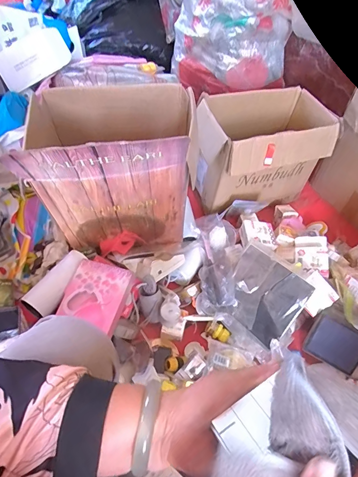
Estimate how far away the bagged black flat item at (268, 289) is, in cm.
82.0
